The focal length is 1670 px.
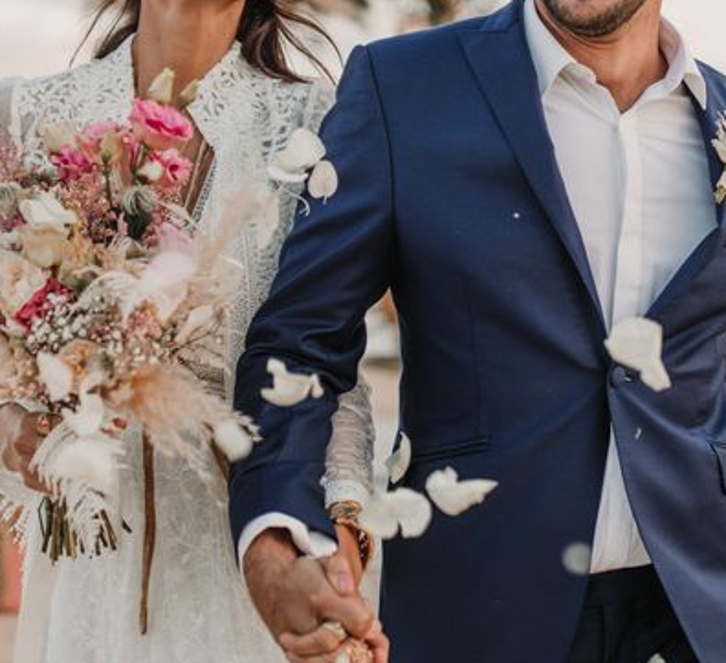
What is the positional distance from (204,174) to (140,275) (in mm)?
536

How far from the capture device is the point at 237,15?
275cm

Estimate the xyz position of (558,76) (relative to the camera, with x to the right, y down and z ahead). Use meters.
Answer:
(0.26, -0.33, 2.17)

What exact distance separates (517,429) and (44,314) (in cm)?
61

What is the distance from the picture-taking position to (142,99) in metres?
2.38

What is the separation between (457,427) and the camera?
6.86 feet

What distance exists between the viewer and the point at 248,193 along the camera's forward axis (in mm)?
2184

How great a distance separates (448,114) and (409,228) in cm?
17

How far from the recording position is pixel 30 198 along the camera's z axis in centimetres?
216

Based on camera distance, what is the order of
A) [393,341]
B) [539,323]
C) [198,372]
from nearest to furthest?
[539,323], [198,372], [393,341]

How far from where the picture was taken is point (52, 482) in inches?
87.2

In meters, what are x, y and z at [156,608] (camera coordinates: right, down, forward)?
(-0.32, 0.43, 2.58)

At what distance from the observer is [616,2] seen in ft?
6.90

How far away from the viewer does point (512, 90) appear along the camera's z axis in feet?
6.92

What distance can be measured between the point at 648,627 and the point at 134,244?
82cm

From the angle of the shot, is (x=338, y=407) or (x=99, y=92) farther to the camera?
(x=99, y=92)

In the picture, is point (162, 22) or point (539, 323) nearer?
point (539, 323)

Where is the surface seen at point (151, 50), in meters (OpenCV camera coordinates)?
(-0.35, -0.47, 2.75)

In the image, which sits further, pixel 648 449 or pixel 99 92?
pixel 99 92

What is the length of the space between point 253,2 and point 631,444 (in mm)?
1214

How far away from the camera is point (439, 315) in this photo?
6.82 feet

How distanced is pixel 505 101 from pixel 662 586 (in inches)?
25.1

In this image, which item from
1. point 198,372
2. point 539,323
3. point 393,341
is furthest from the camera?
point 393,341
